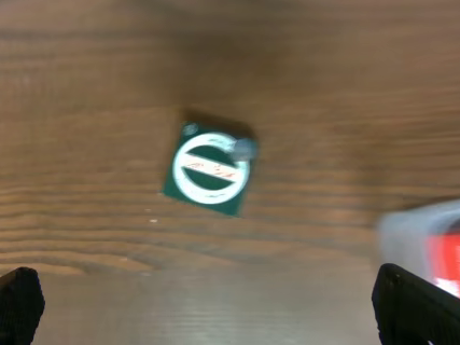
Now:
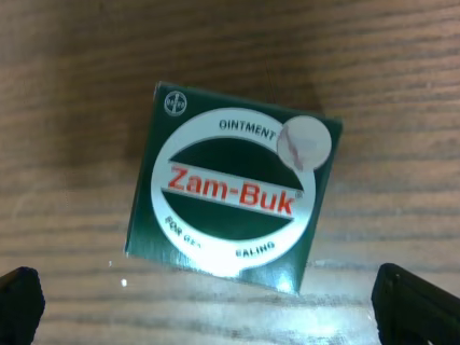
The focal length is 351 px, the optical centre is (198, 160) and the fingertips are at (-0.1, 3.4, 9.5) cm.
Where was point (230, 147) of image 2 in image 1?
[211, 149]
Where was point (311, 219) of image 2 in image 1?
[243, 182]
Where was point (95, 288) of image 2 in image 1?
[138, 223]
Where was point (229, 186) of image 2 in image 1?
[209, 166]
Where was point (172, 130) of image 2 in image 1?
[187, 140]
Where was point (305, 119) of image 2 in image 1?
[244, 139]
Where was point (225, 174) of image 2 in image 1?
[208, 160]
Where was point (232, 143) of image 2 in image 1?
[212, 148]
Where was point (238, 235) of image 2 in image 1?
[212, 188]
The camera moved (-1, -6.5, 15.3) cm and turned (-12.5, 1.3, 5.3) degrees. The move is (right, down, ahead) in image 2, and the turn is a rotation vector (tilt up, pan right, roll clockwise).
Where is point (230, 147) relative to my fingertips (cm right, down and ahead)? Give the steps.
In image 1: (211, 149)
Lens distortion: small
Corrected for the turn = (211, 149) rotated by (12.5, -1.3, -5.3) degrees = (199, 70)
Disparity in y = 70 - 147 = -77 px
Pixels from centre = 70 - 160 = -90 px
Depth = (focal length * move down - pixels from centre * move ahead) / disparity = (351 * (-6.5) - (-90) * 15.3) / (-77) = (-2281.5 - (-1377)) / (-77) = -904.5 / (-77) = 11.7 cm
Right of the camera = (x - centre x) * depth / focal length = (230 - 198) * 11.7 / 351 = 1.1 cm
Down from the camera = (y - centre y) * depth / focal length = (147 - 160) * 11.7 / 351 = -0.4 cm
Offset = (right, down, depth) - fingertips = (1.1, -0.4, 11.7) - (-0.1, 3.4, 9.5) = (1.2, -3.8, 2.2) cm
Between the fingers? no
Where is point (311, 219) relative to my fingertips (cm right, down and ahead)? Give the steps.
In image 1: (243, 182)
Lens distortion: small
Corrected for the turn = (243, 182) rotated by (12.5, -1.3, -5.3) degrees = (234, 101)
Disparity in y = 101 - 219 = -118 px
Pixels from centre = 101 - 160 = -59 px
Depth = (focal length * move down - pixels from centre * move ahead) / disparity = (351 * (-6.5) - (-59) * 15.3) / (-118) = (-2281.5 - (-902.7)) / (-118) = -1378.8 / (-118) = 11.7 cm
Right of the camera = (x - centre x) * depth / focal length = (311 - 198) * 11.7 / 351 = 3.8 cm
Down from the camera = (y - centre y) * depth / focal length = (219 - 160) * 11.7 / 351 = 2.0 cm
Offset = (right, down, depth) - fingertips = (3.8, 2.0, 11.7) - (-0.1, 3.4, 9.5) = (3.9, -1.4, 2.2) cm
Between the fingers? no
